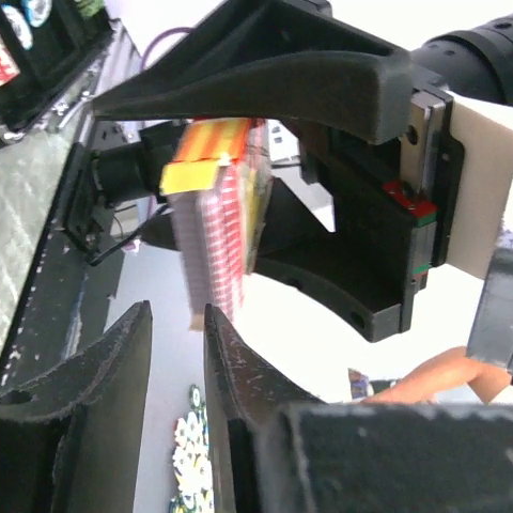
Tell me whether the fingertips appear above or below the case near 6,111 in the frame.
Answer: Below
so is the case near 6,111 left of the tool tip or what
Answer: Yes
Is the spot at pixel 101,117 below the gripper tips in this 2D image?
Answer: No
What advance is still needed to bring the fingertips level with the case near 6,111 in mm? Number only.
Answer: 254
